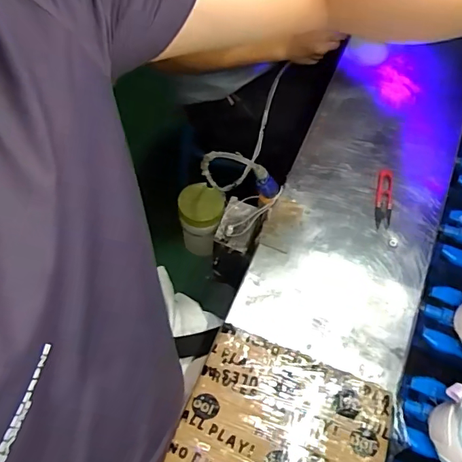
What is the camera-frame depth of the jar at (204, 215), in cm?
77.7
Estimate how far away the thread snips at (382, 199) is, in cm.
69.6
